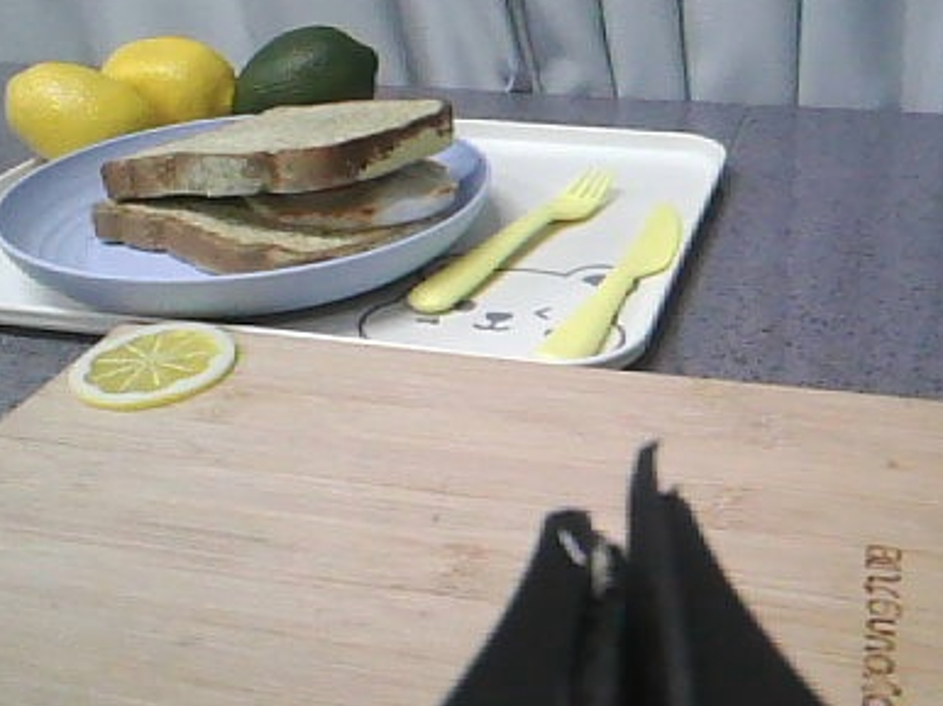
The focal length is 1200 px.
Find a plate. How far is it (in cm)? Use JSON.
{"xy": [45, 233], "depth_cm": 55.7}
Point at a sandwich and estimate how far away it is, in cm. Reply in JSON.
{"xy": [282, 186], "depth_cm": 50.7}
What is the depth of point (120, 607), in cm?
33.6
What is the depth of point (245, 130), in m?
0.56
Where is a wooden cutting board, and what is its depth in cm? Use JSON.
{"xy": [147, 638], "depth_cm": 32.4}
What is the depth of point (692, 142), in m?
0.67
